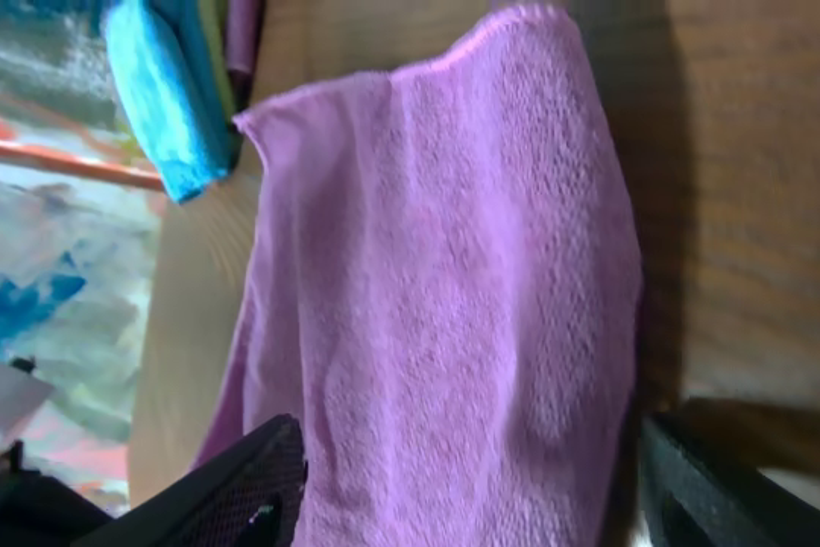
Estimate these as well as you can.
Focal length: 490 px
The left-right offset of the blue cloth seen at (164, 84) with respect to the end effector is 235 mm left.
The gripper, to aim squarely at the blue cloth seen at (164, 84), must move in the image up.
For the fingertips to be even with the blue cloth seen at (164, 84), the arm must advance 330 mm.
